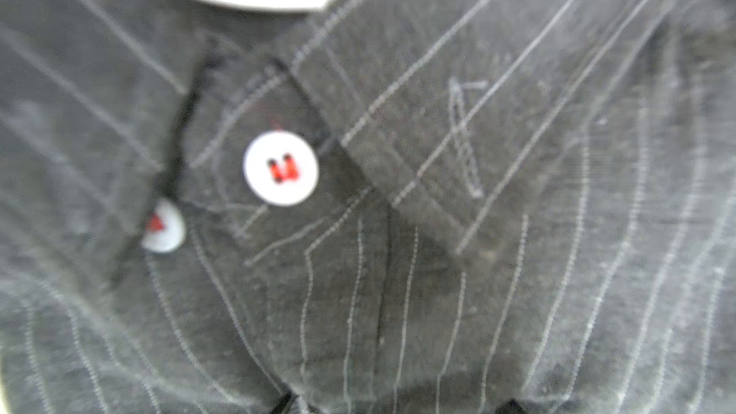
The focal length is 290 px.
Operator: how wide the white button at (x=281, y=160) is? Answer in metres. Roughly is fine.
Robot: 0.02 metres
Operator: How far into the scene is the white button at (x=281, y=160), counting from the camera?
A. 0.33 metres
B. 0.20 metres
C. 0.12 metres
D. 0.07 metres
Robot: D. 0.07 metres
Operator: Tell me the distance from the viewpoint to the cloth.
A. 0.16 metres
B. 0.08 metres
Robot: B. 0.08 metres
